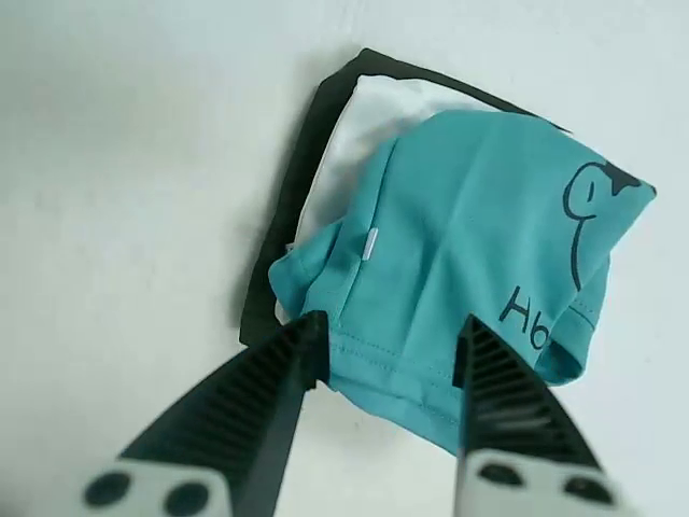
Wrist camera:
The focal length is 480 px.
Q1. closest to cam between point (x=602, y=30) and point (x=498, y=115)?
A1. point (x=498, y=115)

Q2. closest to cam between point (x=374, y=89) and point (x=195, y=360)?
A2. point (x=374, y=89)

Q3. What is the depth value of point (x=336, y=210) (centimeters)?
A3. 24.0 cm

